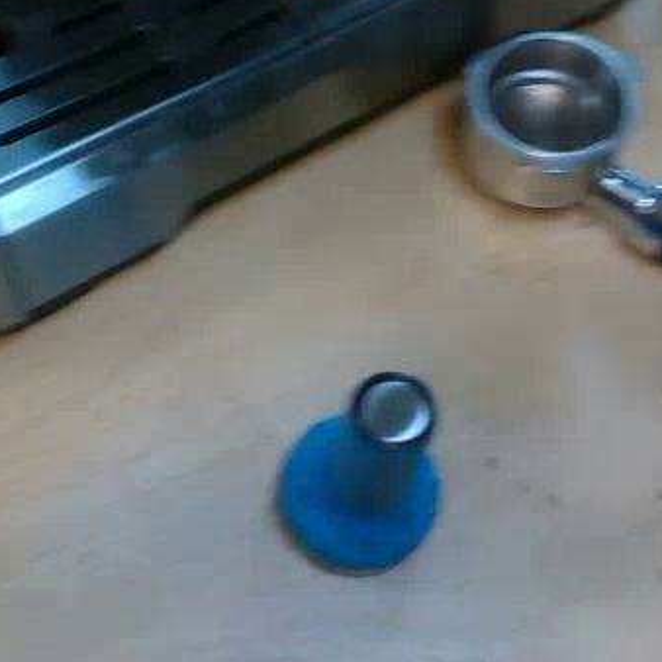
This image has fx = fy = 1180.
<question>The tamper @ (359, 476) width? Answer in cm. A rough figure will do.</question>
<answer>Close to 5cm.</answer>
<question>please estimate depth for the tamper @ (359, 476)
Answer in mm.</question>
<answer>The tamper @ (359, 476) sits about 338mm away.</answer>
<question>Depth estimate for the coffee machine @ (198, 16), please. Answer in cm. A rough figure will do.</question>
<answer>Roughly 40cm.</answer>
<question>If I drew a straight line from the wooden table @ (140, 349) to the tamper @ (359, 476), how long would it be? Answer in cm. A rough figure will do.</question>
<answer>I'd say 10cm.</answer>
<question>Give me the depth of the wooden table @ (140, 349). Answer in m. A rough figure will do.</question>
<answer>0.40m, roughly.</answer>
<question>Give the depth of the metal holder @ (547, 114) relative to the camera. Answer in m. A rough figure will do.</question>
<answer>Around 0.44m.</answer>
